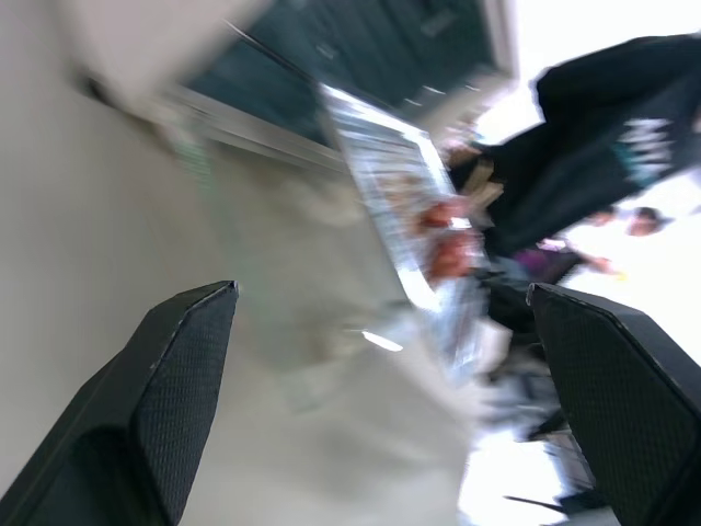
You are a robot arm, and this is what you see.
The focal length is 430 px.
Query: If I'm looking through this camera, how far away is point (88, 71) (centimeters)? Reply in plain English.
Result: From the lens, point (88, 71) is about 17 cm away.
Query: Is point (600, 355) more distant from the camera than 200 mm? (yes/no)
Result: no
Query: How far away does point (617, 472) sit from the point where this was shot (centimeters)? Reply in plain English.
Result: The estimated depth of point (617, 472) from the camera is 7 cm.
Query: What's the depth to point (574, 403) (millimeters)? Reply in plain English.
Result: From the viewpoint of this photo, point (574, 403) is 81 mm away.
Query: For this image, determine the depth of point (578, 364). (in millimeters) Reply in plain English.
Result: The camera sees point (578, 364) at a depth of 81 mm.
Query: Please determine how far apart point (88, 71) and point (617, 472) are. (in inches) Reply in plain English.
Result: The distance from point (88, 71) to point (617, 472) is 8 in.
